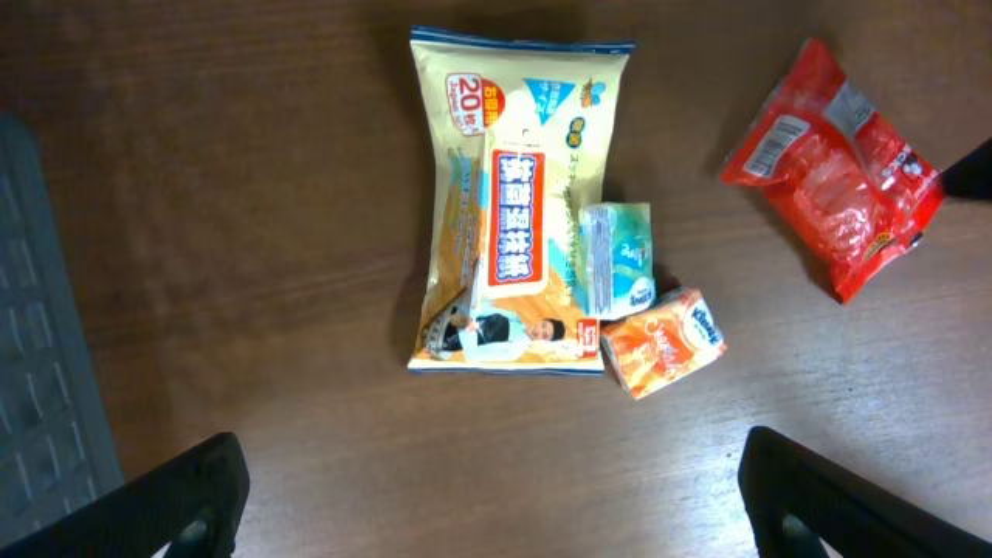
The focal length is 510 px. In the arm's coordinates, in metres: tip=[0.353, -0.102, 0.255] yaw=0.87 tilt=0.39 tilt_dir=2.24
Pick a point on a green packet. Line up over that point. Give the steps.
Green packet: pixel (614, 279)
Going straight down, the gripper lands at: (466, 309)
Error right in the image ≈ 0.093 m
Error up in the image ≈ 0.020 m
Image right, in the arm's axes = (cos(yaw), sin(yaw)) = (cos(0.87), sin(0.87)) = (0.645, 0.764)
Image up, in the arm's axes = (-sin(yaw), cos(yaw)) = (-0.764, 0.645)
Move = error right · image right + error up · image up = 0.093 · (0.645, 0.764) + 0.020 · (-0.764, 0.645) = (0.045, 0.084) m
Target = tip + move = (0.353, -0.102) + (0.045, 0.084) = (0.398, -0.018) m
Length of the move = √(0.045² + 0.084²) = 0.095 m
Lined up before the move (within 0.02 m)? 0.095 ≥ 0.02, so no
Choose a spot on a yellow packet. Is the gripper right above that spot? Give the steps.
Yellow packet: pixel (518, 95)
Going straight down, the gripper lands at: (466, 309)
Error right in the image ≈ 0.029 m
Error up in the image ≈ 0.128 m
Image right, in the arm's axes = (cos(yaw), sin(yaw)) = (cos(0.87), sin(0.87)) = (0.645, 0.764)
Image up, in the arm's axes = (-sin(yaw), cos(yaw)) = (-0.764, 0.645)
Move = error right · image right + error up · image up = 0.029 · (0.645, 0.764) + 0.128 · (-0.764, 0.645) = (-0.079, 0.105) m
Target = tip + move = (0.353, -0.102) + (-0.079, 0.105) = (0.274, 0.003) m
Length of the move = √((-0.079)² + 0.105²) = 0.131 m
Lined up (within 0.02 m)? 0.131 ≥ 0.02, so no
